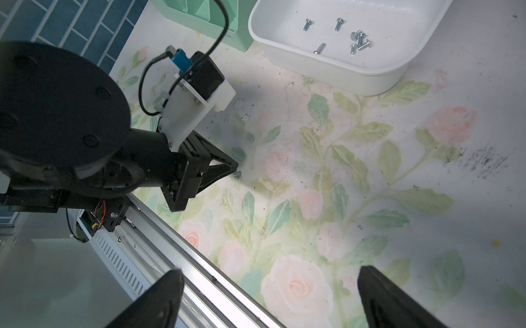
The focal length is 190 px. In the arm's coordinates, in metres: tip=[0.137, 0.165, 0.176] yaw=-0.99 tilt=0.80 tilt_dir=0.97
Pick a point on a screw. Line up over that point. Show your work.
Screw: pixel (360, 34)
Where the gripper would land: (311, 243)
Offset right in the picture ≈ 0.092 m
Offset up in the picture ≈ 0.289 m
Picture right, in the arm's axes = (cos(yaw), sin(yaw)) = (cos(-0.99), sin(-0.99)) = (0.549, -0.836)
Picture up, in the arm's axes = (-sin(yaw), cos(yaw)) = (0.836, 0.549)
Move = offset right × picture right + offset up × picture up = 0.092 × (0.549, -0.836) + 0.289 × (0.836, 0.549) = (0.292, 0.082) m
Goal = tip + move = (0.137, 0.165) + (0.292, 0.082) = (0.429, 0.247) m
Distance to move = √(0.292² + 0.082²) = 0.303 m
Lined up already (within 0.02 m)? 0.303 ≥ 0.02, so no
